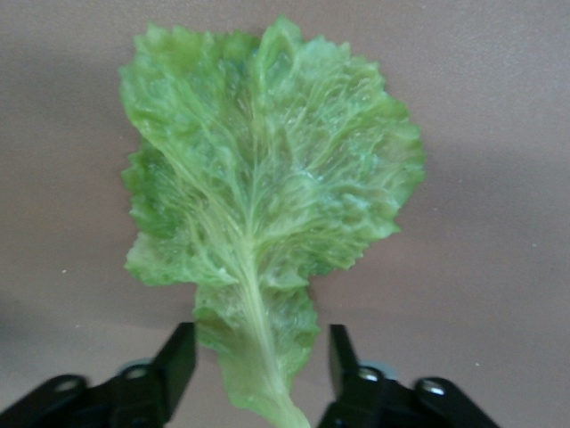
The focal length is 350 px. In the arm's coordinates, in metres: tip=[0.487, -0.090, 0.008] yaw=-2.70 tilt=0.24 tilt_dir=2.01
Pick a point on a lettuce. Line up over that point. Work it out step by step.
Lettuce: pixel (278, 162)
Where the gripper would land: (264, 341)
Offset right in the picture: about 0.009 m
Offset up in the picture: about 0.087 m
Picture right, in the arm's axes = (cos(yaw), sin(yaw)) = (cos(-2.70), sin(-2.70)) = (-0.904, -0.427)
Picture up, in the arm's axes = (-sin(yaw), cos(yaw)) = (0.427, -0.904)
Move = offset right * picture right + offset up * picture up = 0.009 * (-0.904, -0.427) + 0.087 * (0.427, -0.904) = (0.029, -0.082) m
Target = tip + move = (0.487, -0.090) + (0.029, -0.082) = (0.516, -0.172) m
Distance to move = sqrt(0.029^2 + (-0.082)^2) = 0.087 m
Lined up to begin with (within 0.02 m)? 0.087 >= 0.02, so no
